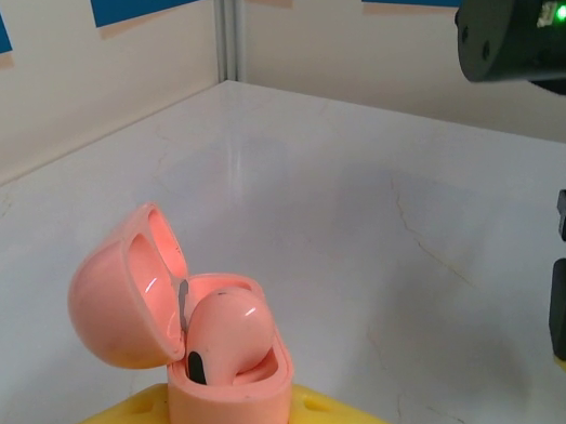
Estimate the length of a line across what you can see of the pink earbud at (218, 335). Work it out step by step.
True size ≈ 1.6 cm
Edges: (186, 335), (273, 335)
Size in the image = 273 - 186 = 87 px
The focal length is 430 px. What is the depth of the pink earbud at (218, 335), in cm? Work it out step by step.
Distance = focal length · true size / size in the image = 430 · 1.6 / 87 = 7.9 cm
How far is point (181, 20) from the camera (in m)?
0.680
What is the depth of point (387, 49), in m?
0.625
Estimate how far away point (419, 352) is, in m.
0.286
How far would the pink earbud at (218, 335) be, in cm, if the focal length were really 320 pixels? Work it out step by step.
Distance = focal length · true size / size in the image = 320 · 1.6 / 87 = 5.9 cm
